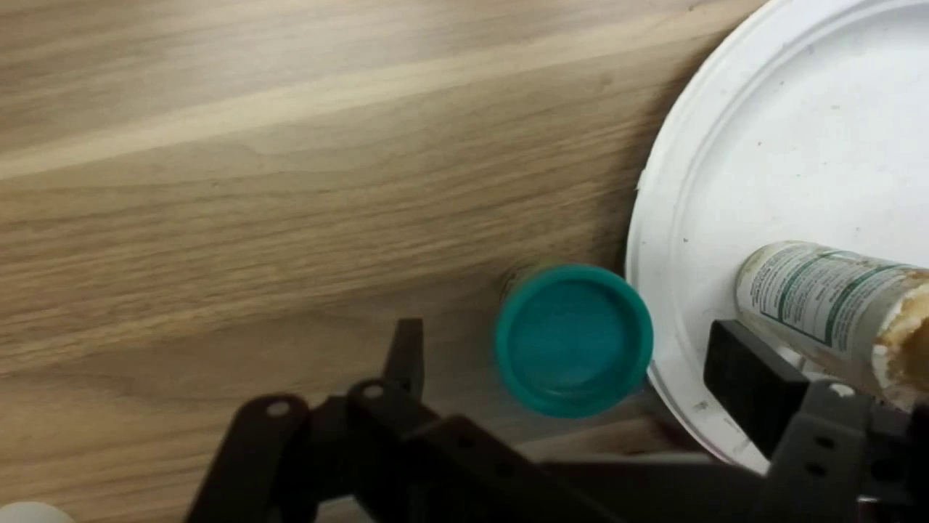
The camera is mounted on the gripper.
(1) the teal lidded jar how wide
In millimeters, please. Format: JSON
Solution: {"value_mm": 51}
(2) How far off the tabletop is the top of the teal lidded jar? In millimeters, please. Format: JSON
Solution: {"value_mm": 55}
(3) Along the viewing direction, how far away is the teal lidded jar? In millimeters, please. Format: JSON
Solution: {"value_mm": 172}
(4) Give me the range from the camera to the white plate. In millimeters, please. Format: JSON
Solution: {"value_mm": 210}
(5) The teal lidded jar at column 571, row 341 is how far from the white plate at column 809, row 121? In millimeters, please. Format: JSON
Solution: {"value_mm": 135}
